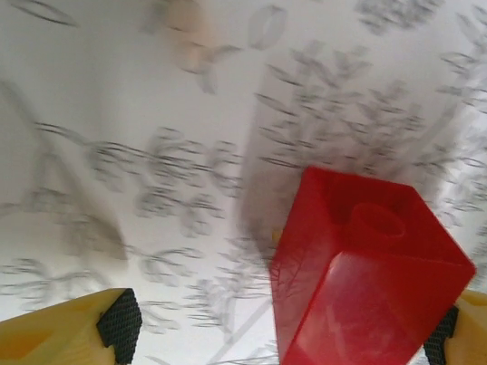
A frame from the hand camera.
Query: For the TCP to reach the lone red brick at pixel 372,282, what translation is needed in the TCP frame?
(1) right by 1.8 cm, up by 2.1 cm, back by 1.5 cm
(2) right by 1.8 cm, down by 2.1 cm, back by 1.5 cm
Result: 1
